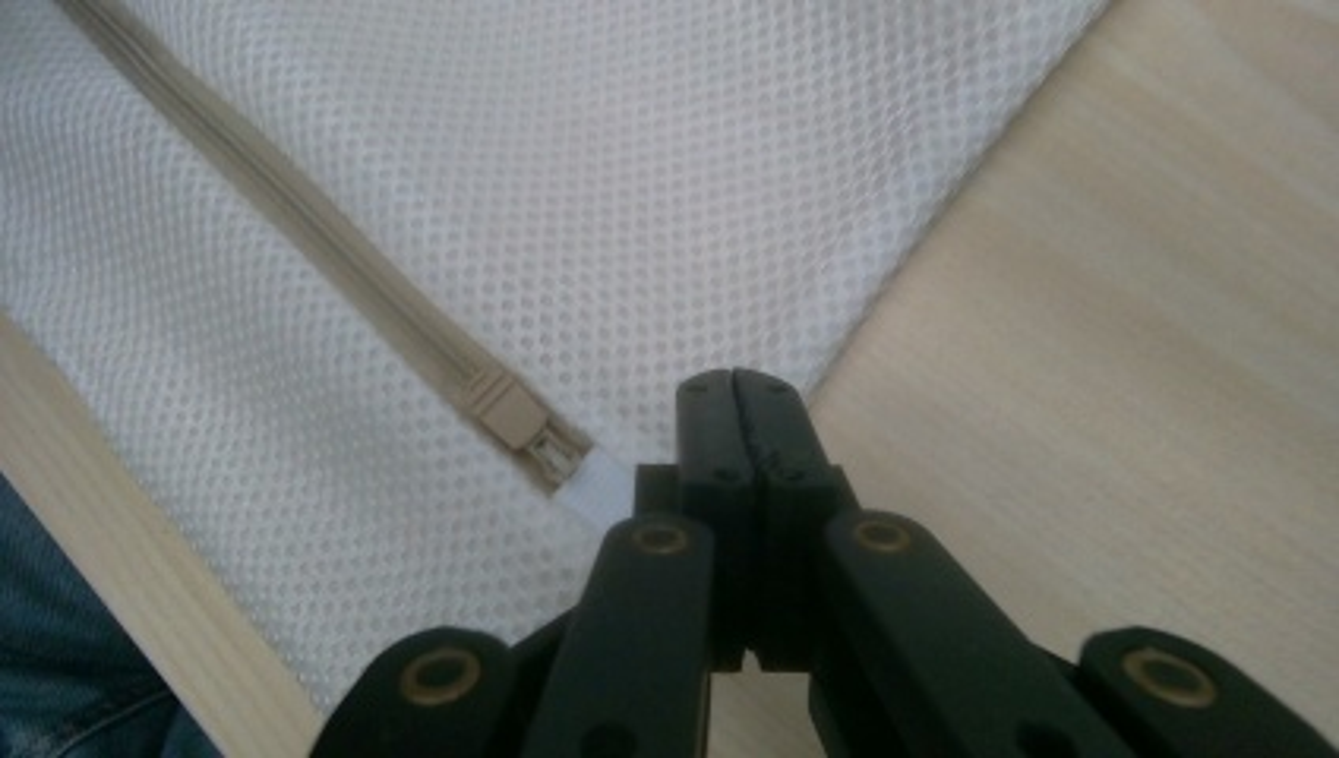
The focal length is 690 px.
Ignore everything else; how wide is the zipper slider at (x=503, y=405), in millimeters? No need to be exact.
11
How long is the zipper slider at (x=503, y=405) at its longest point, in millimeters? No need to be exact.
29
